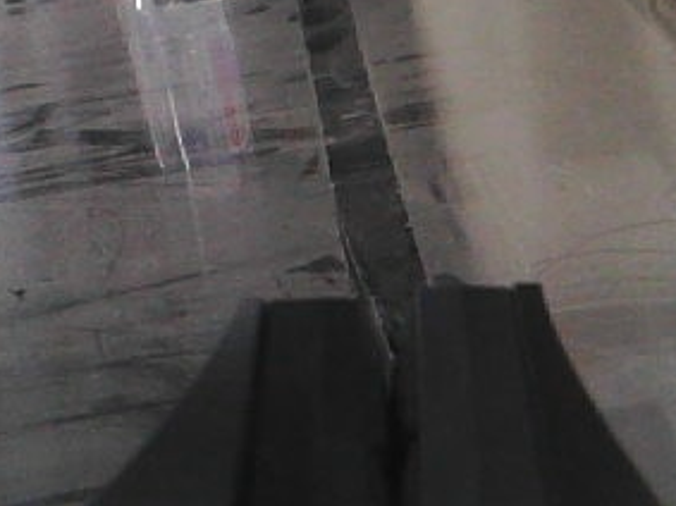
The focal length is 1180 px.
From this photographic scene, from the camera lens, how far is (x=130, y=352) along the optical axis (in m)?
0.243

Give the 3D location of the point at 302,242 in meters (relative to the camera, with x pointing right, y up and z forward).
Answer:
(-0.008, 0.002, 0.266)

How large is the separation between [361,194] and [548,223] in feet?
0.152

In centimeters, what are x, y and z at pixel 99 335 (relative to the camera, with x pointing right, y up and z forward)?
(-4.9, -1.6, 24.9)

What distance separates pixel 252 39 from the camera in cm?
36.3

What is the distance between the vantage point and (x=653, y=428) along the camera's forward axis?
0.670ft

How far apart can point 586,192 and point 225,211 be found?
8.5 cm

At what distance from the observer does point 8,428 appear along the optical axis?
22.9cm

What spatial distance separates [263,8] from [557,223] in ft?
0.533

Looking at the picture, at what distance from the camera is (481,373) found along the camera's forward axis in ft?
0.325

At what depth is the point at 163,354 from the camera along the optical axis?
9.48 inches

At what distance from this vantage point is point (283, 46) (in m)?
0.354

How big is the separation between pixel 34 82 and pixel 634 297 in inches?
8.14

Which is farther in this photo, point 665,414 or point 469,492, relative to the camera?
point 665,414

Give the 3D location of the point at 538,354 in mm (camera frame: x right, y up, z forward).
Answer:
(17, -8, 101)

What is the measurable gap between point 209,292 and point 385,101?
0.086 metres

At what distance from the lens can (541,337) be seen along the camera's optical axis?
0.103m

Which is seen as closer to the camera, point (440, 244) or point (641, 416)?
point (641, 416)

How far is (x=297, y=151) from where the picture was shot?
0.300 metres

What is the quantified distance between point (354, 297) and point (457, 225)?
3.1cm

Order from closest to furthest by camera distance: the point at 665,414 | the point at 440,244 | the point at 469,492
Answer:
the point at 469,492, the point at 665,414, the point at 440,244

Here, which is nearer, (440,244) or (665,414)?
(665,414)

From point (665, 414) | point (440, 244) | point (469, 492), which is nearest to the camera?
point (469, 492)
